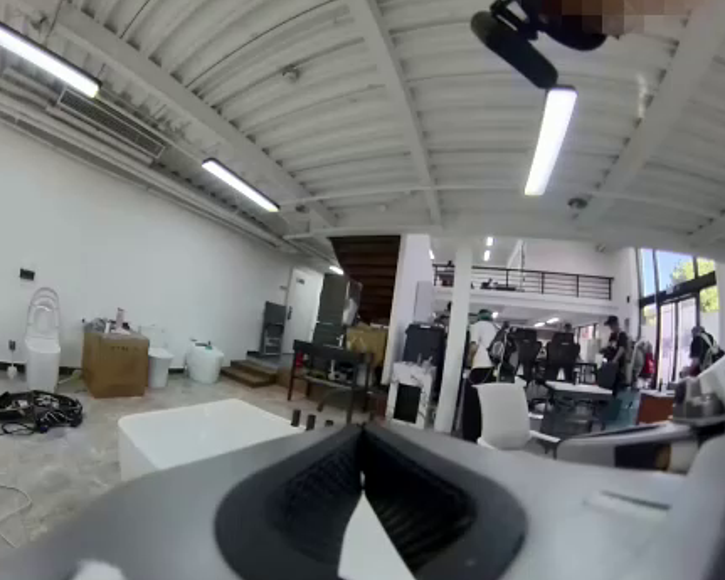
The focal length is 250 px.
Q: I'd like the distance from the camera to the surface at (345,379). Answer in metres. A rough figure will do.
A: 3.45 metres.
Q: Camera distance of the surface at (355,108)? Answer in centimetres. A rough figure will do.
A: 186 centimetres.
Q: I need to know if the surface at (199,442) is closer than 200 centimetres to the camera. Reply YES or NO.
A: YES.
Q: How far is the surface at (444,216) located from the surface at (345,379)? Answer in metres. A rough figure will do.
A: 2.67 metres.
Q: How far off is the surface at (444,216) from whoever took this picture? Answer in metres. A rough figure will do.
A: 3.33 metres.
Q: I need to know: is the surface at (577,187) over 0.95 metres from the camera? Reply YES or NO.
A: YES.
